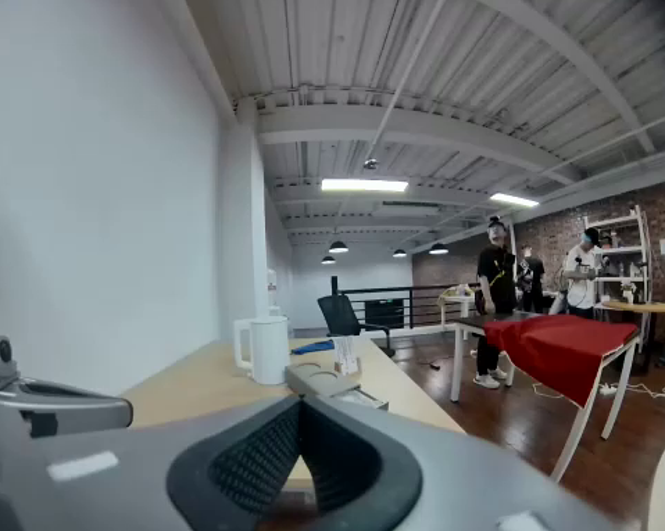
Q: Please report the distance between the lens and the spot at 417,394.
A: The spot at 417,394 appears at a camera distance of 0.53 metres.
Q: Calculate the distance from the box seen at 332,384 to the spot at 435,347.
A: Between the box seen at 332,384 and the spot at 435,347, the distance is 3.22 metres.
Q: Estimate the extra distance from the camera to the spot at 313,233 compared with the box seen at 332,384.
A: From the viewpoint, the spot at 313,233 is farther than the box seen at 332,384 by approximately 4.71 metres.
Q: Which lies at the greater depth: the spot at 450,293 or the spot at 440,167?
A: Between the spot at 450,293 and the spot at 440,167, the more distant from the lens is the spot at 450,293.
